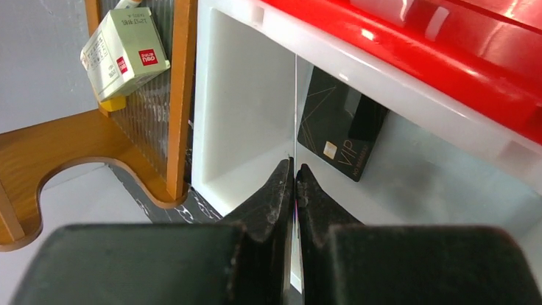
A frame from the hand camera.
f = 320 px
How far do the fingertips need to slide left or right to match up with the white plastic bin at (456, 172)? Use inches. No need to be exact. Answer: right 3 inches
State the lateral offset of the dark VIP card at (343, 116) with respect to the gripper tips. Use inches. No need to be exact. Answer: right 1 inch
